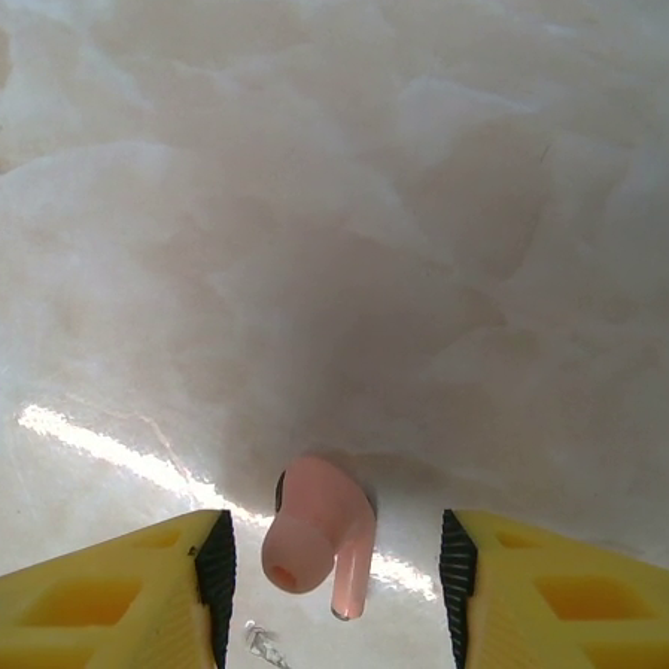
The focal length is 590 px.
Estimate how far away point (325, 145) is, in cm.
9.9
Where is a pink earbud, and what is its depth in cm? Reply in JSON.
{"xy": [324, 526], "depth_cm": 9.8}
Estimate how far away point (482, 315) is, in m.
0.100
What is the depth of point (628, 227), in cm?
9.5
